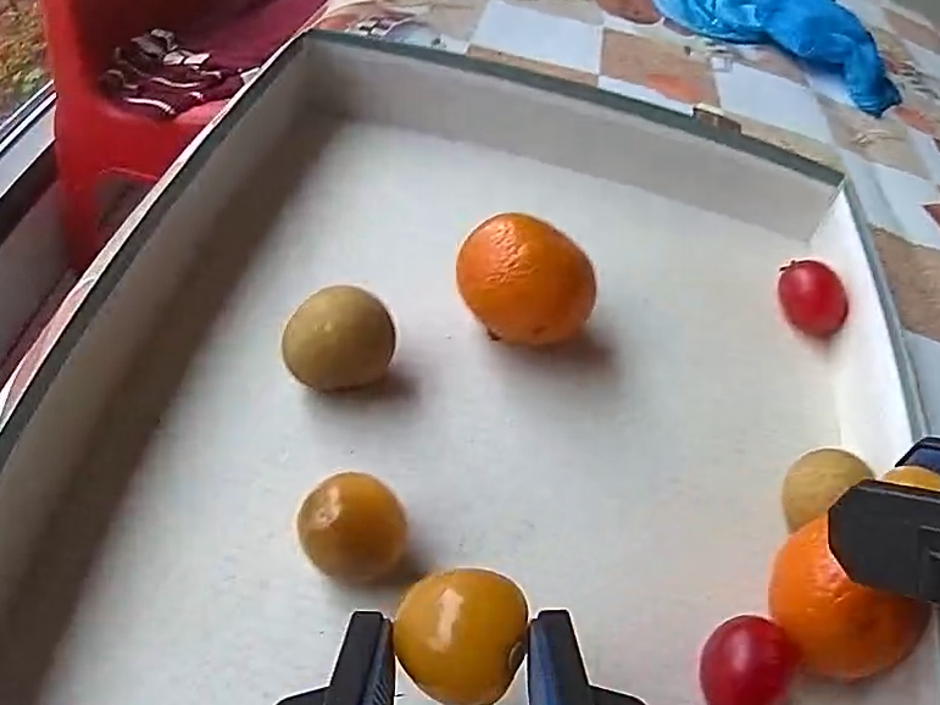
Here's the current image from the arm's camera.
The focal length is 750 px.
Query: State which way the white tray at x=121, y=600 must move sideways for it to be horizontally centred in the photo.
Result: Right.
Query: Does the brown round fruit at x=337, y=342 measure under 57 mm across?
Result: Yes.
Query: Depth from the camera, the blue glove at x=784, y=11 as reference: is the brown round fruit at x=337, y=342 closer or farther?
Result: Closer.
Query: Which 3D move takes the white tray at x=121, y=600 to the blue glove at x=784, y=11, stated as camera left/right, up/down and forward/back distances? (Unit: mm)
Result: Right 267 mm, up 292 mm and forward 221 mm.
Query: To get the brown round fruit at x=337, y=342 to the blue glove, which way does it have to go in the frame: down or up?
Result: Up.
Query: With the brown round fruit at x=337, y=342 as the goal, is the required motion of the white tray at x=121, y=600 to the left or to the right in the image?
Result: Right.
